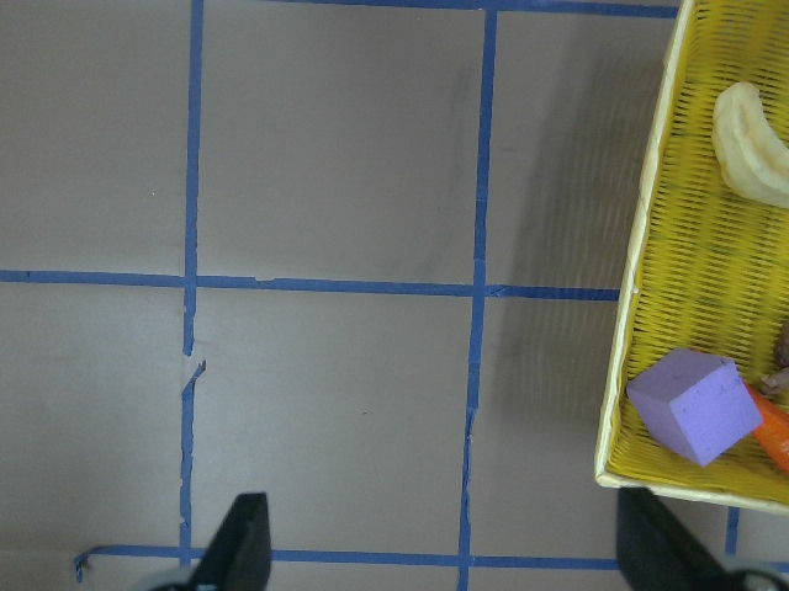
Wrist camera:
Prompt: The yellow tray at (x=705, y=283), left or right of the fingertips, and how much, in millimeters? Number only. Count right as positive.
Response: 246

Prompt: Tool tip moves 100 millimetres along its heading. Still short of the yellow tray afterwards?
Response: Yes

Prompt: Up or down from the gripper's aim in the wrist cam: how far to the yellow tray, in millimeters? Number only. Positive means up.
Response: 35

